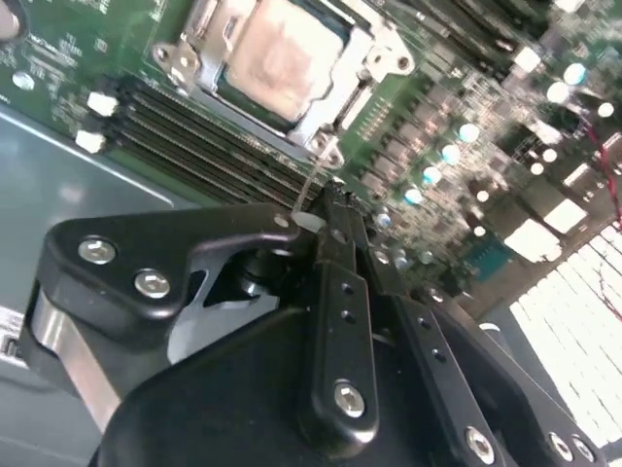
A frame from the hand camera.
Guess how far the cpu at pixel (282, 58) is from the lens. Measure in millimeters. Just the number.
167

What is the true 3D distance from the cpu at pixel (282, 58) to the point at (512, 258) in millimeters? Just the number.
162

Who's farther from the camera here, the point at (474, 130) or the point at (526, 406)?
point at (474, 130)

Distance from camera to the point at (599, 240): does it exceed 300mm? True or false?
false

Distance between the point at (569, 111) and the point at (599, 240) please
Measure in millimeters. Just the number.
62

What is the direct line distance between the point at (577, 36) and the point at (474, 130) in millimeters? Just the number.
57

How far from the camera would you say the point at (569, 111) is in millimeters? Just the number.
180

